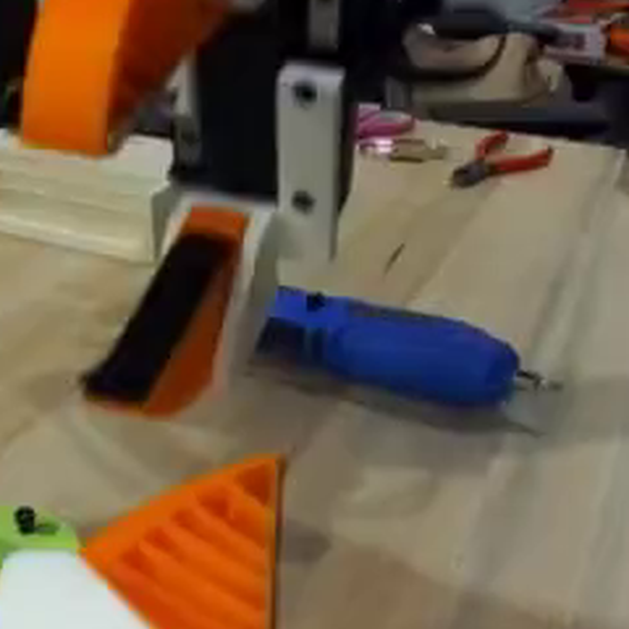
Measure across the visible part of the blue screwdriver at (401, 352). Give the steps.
True size ~ 4.4 cm
Edges: (394, 391), (410, 312)
Apparent size = sqrt((410 - 394)**2 + (391 - 312)**2) = 81 px
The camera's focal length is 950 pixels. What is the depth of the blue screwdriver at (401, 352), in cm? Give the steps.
Distance from the camera = focal length * true size / apparent size = 950 * 4.4 / 81 = 51.6 cm
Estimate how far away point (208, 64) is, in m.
0.29
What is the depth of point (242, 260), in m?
0.30
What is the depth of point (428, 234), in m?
0.73
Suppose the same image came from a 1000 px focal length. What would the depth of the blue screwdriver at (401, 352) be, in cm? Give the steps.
Distance from the camera = focal length * true size / apparent size = 1000 * 4.4 / 81 = 54.3 cm
